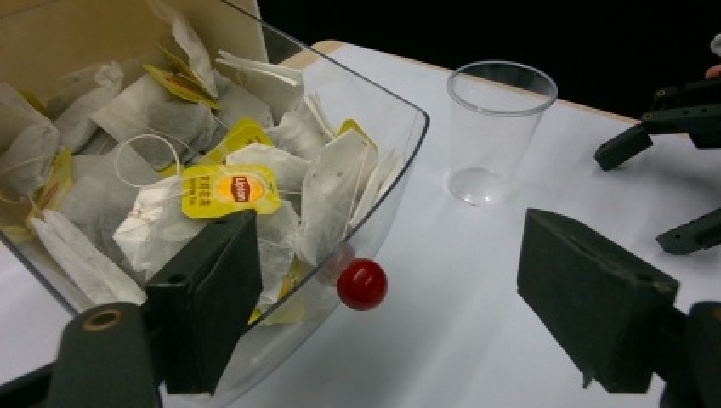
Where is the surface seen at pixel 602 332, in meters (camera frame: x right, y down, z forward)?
(0.046, 0.024, 0.069)

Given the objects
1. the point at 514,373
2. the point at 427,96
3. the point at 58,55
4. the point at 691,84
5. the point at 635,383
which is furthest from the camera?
the point at 427,96

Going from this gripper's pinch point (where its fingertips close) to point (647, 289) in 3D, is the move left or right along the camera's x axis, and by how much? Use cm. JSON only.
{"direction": "right", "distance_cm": 3.9}

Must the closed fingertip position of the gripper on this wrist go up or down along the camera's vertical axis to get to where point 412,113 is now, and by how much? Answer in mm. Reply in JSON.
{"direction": "up", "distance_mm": 43}

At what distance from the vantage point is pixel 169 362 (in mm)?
65

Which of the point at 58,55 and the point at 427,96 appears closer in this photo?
the point at 58,55

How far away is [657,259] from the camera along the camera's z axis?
0.837ft

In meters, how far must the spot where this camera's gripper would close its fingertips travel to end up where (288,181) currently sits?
0.060

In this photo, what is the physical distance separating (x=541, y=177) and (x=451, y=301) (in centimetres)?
15.2

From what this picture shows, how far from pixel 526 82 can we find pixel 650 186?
14.9cm

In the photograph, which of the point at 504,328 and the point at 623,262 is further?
the point at 504,328

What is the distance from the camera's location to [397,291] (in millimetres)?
252

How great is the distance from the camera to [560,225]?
0.278 ft

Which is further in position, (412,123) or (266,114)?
(266,114)

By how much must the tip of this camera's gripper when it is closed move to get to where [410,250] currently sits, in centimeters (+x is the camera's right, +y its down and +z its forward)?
(2.8, 2.7, 16.1)

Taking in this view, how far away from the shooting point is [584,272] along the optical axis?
0.074m

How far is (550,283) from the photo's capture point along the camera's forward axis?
0.084 meters

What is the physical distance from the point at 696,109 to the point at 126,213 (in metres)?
0.365

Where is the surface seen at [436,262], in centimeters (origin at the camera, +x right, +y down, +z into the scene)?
(5.4, 4.2, 26.5)

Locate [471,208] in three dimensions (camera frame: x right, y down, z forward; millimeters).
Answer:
(90, 3, 300)

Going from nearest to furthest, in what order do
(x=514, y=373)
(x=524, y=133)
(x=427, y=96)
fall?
1. (x=514, y=373)
2. (x=524, y=133)
3. (x=427, y=96)

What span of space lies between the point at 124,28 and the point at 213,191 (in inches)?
4.56

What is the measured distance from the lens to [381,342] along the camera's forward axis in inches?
8.95

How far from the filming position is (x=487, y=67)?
27.0cm

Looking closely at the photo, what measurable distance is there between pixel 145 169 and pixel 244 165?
1.62 inches

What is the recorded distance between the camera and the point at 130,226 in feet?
0.380
